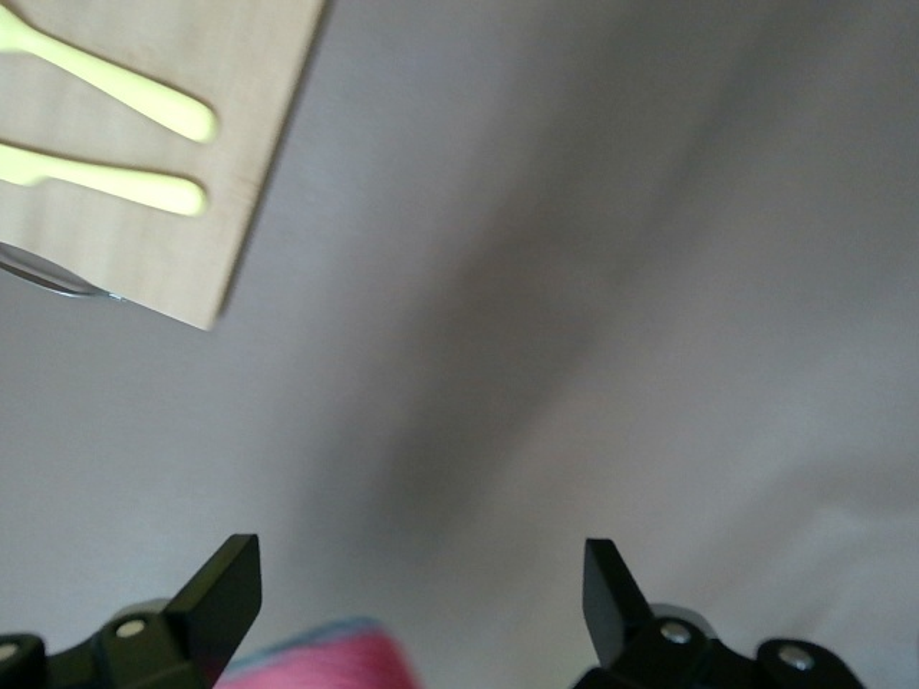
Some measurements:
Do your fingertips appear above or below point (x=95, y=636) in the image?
Above.
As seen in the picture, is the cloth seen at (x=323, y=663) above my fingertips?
No.
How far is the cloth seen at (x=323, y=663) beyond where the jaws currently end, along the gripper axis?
About 2.2 centimetres.
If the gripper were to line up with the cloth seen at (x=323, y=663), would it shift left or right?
Left.
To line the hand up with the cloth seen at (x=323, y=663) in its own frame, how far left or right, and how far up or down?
3.7 centimetres left / 5.4 centimetres down.
